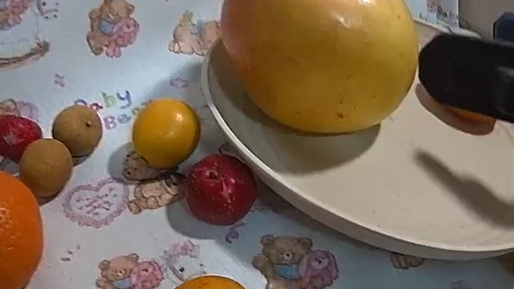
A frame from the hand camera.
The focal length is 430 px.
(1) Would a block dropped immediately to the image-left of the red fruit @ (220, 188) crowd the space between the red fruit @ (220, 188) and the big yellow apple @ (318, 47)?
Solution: no
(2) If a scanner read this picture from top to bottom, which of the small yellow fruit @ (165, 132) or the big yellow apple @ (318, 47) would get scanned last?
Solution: the small yellow fruit
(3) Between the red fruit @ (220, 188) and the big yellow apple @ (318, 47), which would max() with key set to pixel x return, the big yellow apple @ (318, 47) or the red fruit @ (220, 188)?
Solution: the big yellow apple
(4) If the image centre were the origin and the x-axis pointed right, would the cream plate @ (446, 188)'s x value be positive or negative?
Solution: positive
